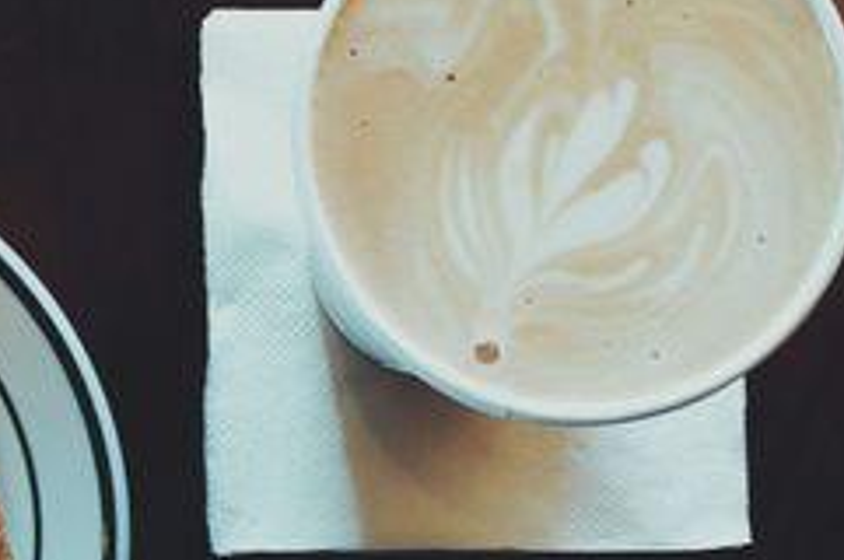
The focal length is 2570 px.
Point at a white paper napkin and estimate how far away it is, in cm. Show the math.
Location: (390, 425)
Opposite edges: (208, 236), (740, 544)
Size in the image = sqrt((740 - 208)^2 + (544 - 236)^2) = 615 px
Actual size ≈ 12.2 cm
Distance = focal length * actual size / size in the image = 2570 * 12.2 / 615 = 51.0 cm
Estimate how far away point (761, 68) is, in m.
0.467
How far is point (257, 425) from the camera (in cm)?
51.0
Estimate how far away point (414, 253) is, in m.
0.468
